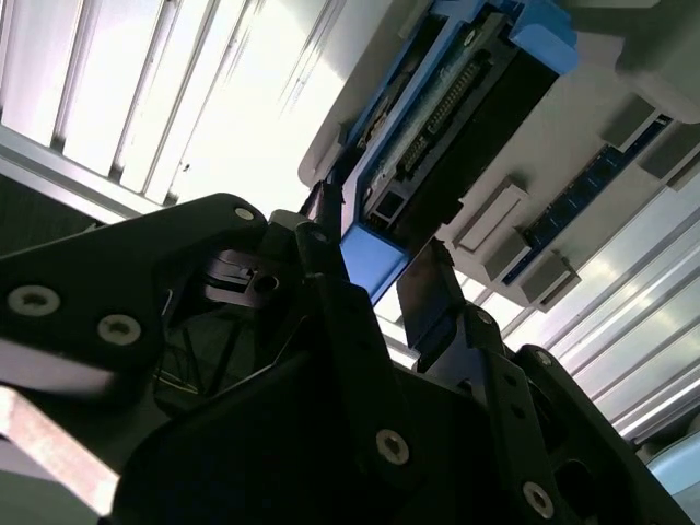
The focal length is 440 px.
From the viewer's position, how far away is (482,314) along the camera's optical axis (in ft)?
0.402

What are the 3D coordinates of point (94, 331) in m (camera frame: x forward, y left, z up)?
(0.062, 0.036, -0.010)

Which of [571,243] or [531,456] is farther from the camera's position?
[571,243]

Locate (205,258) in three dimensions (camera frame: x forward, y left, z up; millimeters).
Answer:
(92, 30, 0)

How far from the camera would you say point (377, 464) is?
0.195 ft

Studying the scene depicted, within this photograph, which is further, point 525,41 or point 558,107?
point 558,107

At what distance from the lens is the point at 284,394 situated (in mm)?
73

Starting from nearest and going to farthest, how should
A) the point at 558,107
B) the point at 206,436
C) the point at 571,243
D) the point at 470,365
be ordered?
1. the point at 206,436
2. the point at 470,365
3. the point at 558,107
4. the point at 571,243

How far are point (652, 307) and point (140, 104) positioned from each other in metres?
0.404

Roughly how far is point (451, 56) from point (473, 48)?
0.014 m

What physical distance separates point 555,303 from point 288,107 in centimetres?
22.5

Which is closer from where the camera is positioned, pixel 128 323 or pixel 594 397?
pixel 128 323

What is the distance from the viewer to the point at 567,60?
0.338 ft

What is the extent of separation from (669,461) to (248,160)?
436 mm

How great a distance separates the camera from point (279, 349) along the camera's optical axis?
3.78 inches

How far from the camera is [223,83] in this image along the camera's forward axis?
0.266m

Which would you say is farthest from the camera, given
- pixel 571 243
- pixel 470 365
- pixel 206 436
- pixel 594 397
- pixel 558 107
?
pixel 594 397

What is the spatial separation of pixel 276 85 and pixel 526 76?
18.8 cm

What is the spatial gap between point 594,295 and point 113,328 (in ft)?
1.171

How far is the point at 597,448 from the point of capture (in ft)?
0.301

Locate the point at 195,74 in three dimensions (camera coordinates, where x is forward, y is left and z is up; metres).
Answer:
(0.264, 0.094, 0.114)

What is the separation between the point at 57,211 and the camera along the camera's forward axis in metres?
0.338

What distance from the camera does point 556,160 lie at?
10.76 inches
